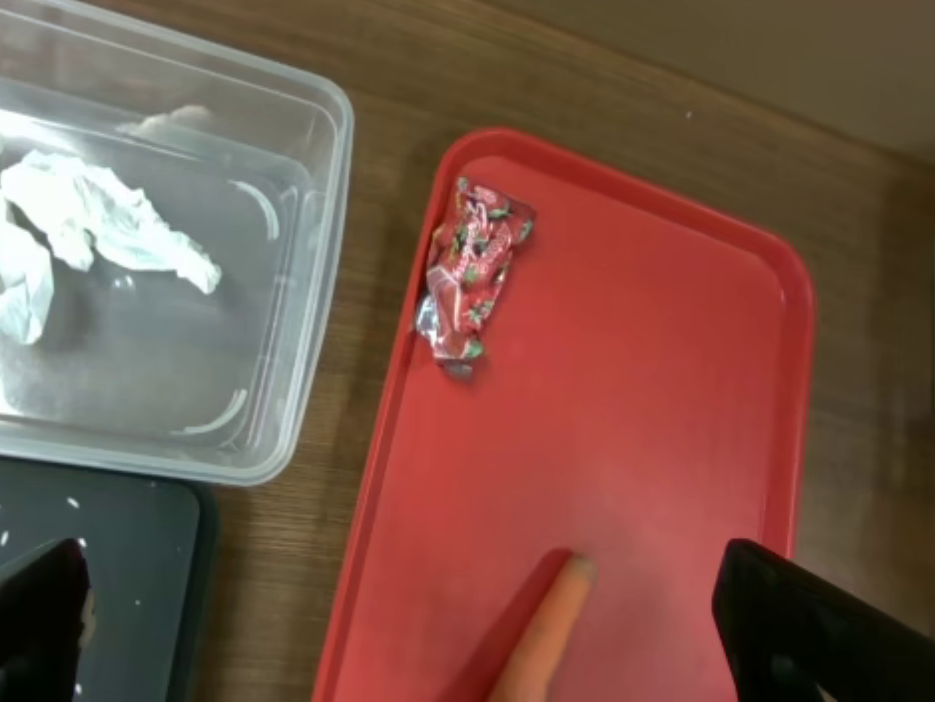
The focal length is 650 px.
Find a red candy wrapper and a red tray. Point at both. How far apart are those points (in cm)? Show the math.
Red candy wrapper: at (489, 222), depth ≈ 40.3 cm
Red tray: at (609, 449), depth ≈ 42.0 cm
Gap across the image ≈ 16.5 cm
Depth gap = 42.0 - 40.3 = 1.7 cm
Straight-line distance = √(gap across the image² + depth gap²) = √(16.5² + 1.7²) = 16.6 cm
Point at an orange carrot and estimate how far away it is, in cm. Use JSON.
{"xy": [541, 645], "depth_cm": 36.5}
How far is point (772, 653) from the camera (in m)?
0.08
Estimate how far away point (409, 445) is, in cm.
38.2
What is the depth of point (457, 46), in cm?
43.6
